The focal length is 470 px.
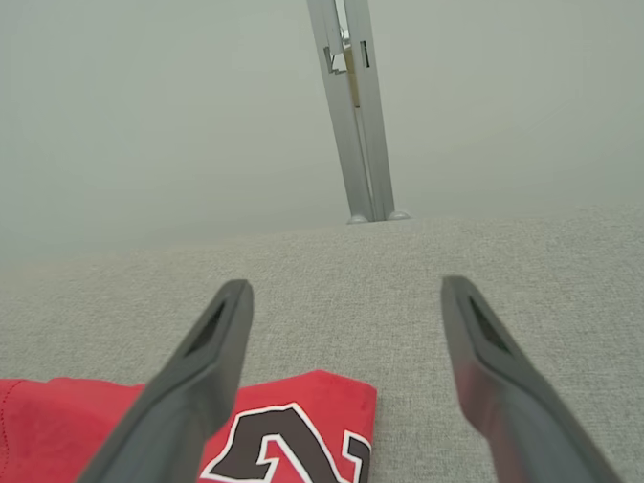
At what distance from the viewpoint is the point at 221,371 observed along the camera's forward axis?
85mm

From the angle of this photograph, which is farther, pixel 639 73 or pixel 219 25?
pixel 219 25

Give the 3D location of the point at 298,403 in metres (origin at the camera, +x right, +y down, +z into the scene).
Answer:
(-0.011, 0.077, 0.222)

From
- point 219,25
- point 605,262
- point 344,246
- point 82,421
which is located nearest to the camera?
point 82,421

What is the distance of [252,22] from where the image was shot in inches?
26.69

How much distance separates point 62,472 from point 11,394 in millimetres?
58

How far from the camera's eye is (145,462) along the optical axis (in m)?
0.066

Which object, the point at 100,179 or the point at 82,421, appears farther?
the point at 100,179

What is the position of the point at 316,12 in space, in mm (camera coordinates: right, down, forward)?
(-8, -316, 655)

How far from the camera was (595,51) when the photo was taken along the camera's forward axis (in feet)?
1.986

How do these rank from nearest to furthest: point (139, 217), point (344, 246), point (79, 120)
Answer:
point (344, 246) → point (79, 120) → point (139, 217)

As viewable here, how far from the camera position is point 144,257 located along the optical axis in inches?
19.65

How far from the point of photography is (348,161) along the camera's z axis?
75.1 cm

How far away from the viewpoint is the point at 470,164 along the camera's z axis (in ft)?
2.338

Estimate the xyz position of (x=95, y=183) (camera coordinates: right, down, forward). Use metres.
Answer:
(-0.417, -0.108, 0.871)

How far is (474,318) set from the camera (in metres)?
0.090

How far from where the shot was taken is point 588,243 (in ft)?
1.155

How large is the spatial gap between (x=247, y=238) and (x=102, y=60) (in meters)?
0.471

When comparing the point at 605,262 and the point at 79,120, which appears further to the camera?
the point at 79,120

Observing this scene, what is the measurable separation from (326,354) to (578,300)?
6.40 inches

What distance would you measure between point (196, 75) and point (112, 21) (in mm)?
147

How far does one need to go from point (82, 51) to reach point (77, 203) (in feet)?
0.944

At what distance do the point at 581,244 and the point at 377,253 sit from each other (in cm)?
15.7
